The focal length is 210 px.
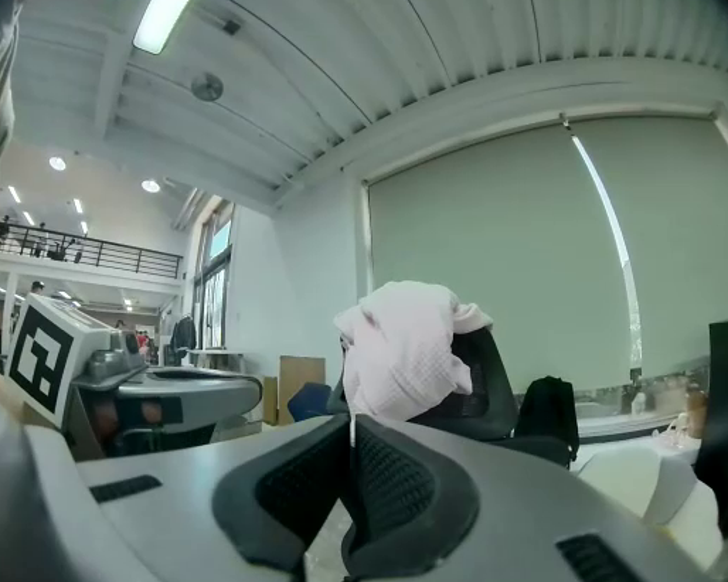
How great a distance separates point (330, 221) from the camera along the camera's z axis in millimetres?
1893

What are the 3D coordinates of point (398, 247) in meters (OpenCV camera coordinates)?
(0.279, -0.354, 1.706)

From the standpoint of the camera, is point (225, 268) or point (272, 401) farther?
point (225, 268)

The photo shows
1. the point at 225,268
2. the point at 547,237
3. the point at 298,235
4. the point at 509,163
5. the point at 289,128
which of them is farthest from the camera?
the point at 225,268

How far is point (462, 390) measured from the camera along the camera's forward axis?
0.671 feet

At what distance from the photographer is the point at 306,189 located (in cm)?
218.8

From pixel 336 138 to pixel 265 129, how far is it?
25.49 inches

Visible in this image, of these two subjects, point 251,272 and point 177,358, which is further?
point 177,358

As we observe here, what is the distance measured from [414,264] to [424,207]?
46.7 centimetres

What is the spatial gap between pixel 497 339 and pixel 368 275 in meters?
1.06

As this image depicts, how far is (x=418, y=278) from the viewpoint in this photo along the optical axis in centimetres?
157.3

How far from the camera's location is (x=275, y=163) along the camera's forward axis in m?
2.02

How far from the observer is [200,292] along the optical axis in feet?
16.00

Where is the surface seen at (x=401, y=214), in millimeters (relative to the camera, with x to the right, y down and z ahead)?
(313, -636, 1736)

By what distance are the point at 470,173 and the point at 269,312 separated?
2312 mm

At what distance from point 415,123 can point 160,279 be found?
7.69 m

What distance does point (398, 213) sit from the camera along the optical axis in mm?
1752

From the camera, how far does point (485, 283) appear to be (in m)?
1.31

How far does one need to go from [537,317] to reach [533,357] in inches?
9.53

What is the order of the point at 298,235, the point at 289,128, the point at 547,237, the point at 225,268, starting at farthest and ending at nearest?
1. the point at 225,268
2. the point at 298,235
3. the point at 289,128
4. the point at 547,237

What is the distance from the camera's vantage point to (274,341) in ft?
7.00

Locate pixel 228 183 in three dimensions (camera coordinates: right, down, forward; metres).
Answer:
(-1.432, -1.188, 1.953)

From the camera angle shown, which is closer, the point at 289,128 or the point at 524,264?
the point at 524,264
